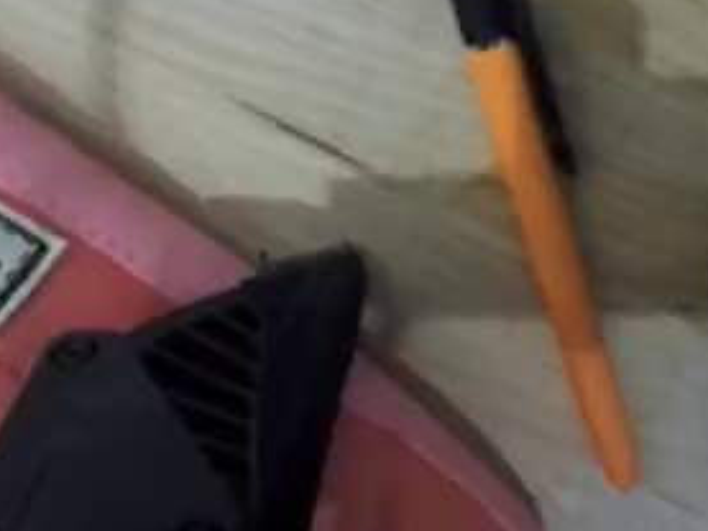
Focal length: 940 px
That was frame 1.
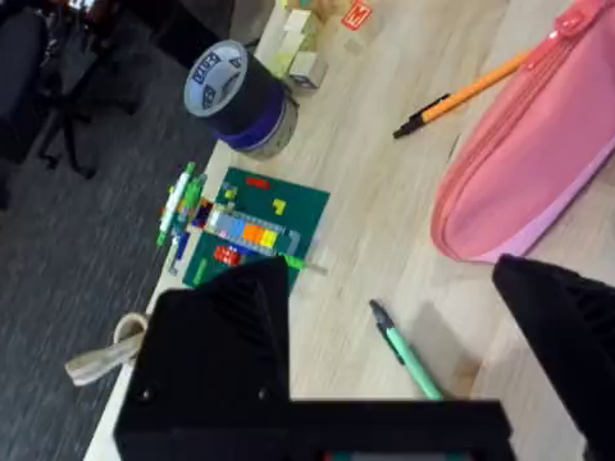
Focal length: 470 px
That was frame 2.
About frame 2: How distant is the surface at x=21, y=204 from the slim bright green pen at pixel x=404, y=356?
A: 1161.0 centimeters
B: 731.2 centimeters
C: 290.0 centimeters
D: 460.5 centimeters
C: 290.0 centimeters
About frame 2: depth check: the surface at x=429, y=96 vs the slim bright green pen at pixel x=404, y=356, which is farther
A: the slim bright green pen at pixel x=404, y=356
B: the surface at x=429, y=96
B: the surface at x=429, y=96
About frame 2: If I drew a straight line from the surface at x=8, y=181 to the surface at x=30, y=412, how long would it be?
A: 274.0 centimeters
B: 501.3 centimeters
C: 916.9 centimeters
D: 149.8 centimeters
D: 149.8 centimeters
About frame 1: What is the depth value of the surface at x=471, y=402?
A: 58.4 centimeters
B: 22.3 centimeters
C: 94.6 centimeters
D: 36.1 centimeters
B: 22.3 centimeters
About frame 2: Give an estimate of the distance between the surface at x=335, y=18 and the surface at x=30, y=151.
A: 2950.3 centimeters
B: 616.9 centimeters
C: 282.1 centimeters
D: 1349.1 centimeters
C: 282.1 centimeters
